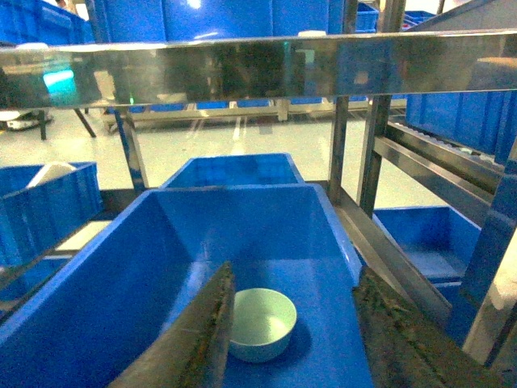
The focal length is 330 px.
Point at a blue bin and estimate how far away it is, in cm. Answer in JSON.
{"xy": [266, 169], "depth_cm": 112.4}
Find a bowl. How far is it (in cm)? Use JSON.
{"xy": [264, 313], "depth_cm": 52.8}
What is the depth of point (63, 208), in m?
0.91
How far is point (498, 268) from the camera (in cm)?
33.6
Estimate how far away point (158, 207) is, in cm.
66.6
